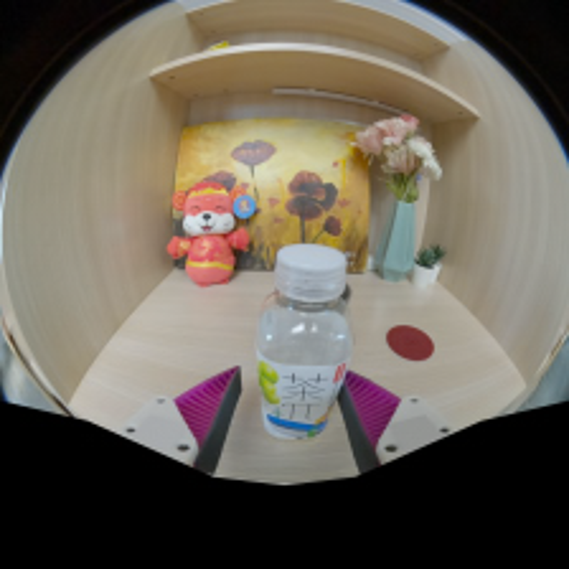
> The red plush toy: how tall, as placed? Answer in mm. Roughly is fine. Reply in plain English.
The red plush toy rises 207mm from the table.
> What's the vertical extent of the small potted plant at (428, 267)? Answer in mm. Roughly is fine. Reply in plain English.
The small potted plant at (428, 267) rises 99mm from the table.
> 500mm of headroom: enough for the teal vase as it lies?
yes
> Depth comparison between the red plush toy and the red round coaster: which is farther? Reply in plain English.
As for the red plush toy and the red round coaster, the farther away is the red plush toy.
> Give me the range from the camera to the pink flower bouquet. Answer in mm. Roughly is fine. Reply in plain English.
The distance from the camera to the pink flower bouquet is 378mm.
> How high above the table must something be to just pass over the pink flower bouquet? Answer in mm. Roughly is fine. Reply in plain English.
The top of the pink flower bouquet is 386mm above the table.
